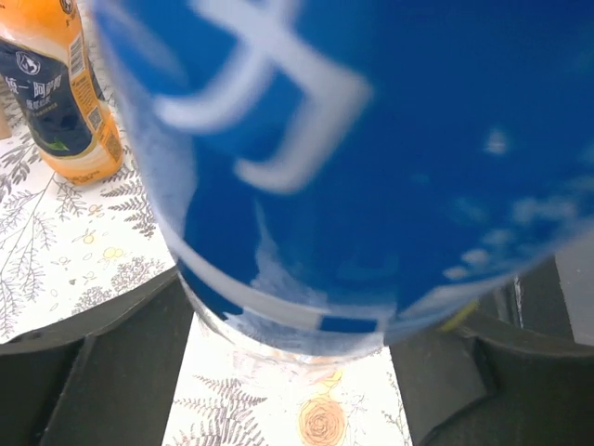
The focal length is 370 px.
Is point [135, 244] out past 6.7 inches from the camera? (yes/no)
Yes
Determine whether point [32, 54] is positioned at a distance of less than 13 inches from the camera. (yes/no)
Yes
I want to know how far point [81, 426] is from the camera.
Around 3.2 inches
